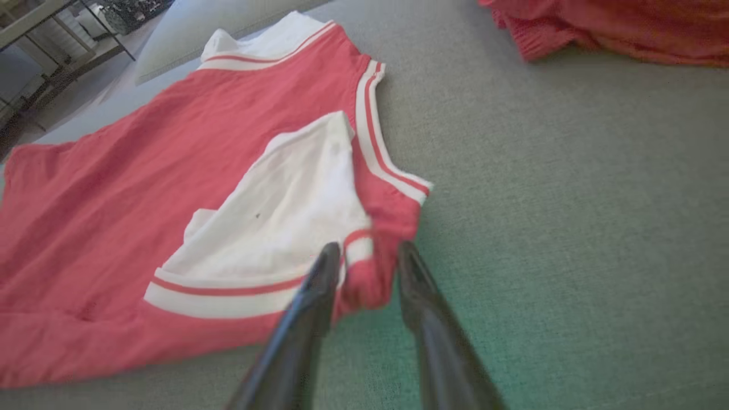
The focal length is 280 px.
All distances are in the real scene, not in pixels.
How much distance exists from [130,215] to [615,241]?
30.4 cm

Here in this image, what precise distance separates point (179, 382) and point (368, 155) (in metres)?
0.17

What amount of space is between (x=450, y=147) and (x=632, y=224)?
0.10 metres

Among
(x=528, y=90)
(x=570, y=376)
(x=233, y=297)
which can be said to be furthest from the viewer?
(x=528, y=90)

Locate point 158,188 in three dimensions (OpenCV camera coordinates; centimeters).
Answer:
(-15.7, -3.0, 21.0)

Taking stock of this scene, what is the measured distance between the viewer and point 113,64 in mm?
1913

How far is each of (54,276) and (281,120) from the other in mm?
210

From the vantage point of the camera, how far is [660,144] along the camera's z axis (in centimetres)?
13.9

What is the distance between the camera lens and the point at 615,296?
11.8 cm

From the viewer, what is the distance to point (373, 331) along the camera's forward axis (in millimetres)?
139

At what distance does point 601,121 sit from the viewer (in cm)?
15.2

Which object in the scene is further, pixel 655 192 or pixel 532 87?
pixel 532 87

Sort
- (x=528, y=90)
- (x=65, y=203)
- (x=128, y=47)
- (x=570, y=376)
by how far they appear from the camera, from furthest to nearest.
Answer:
(x=128, y=47), (x=65, y=203), (x=528, y=90), (x=570, y=376)

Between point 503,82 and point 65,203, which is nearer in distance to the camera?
point 503,82

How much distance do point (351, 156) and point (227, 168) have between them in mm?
101

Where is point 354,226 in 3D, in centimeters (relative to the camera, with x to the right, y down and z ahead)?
(-0.4, 0.0, 11.7)

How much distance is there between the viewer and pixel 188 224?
0.18 m

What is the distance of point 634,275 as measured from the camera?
11.9 centimetres

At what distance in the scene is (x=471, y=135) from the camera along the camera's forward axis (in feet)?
0.55

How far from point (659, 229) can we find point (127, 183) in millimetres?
341

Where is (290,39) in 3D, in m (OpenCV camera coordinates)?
(-0.071, -0.178, 0.263)

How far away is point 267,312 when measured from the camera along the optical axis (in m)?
0.13
